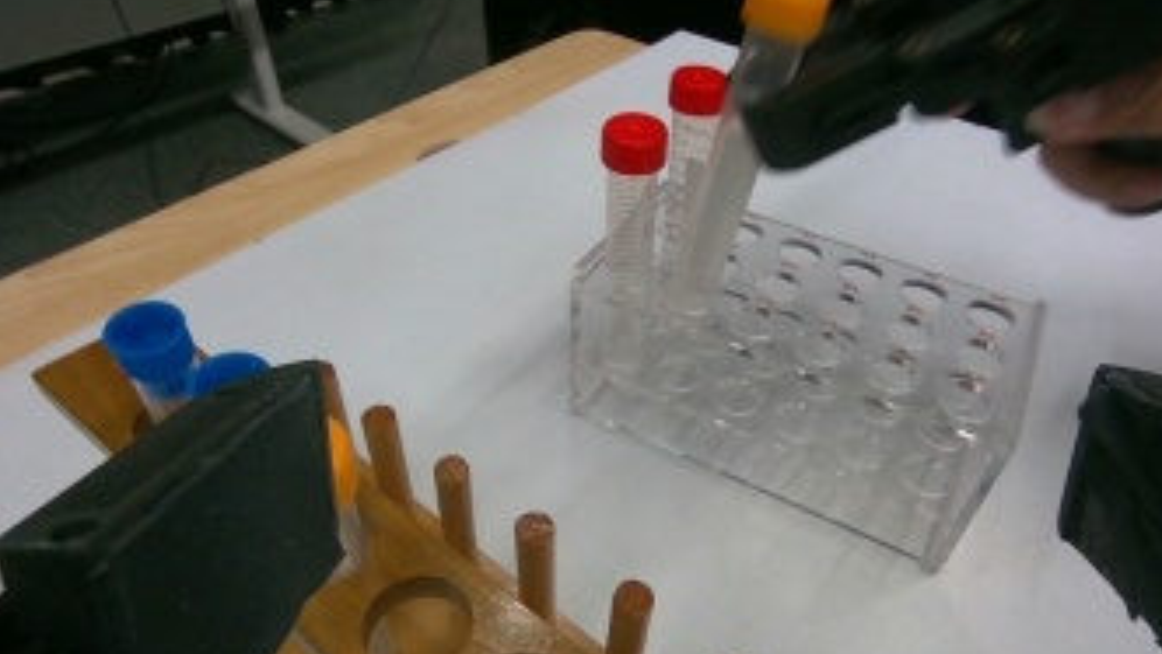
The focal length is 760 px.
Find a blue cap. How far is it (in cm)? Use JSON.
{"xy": [145, 337], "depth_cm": 16.7}
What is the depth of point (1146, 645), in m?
0.255
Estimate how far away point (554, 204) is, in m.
0.434
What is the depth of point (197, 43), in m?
2.032
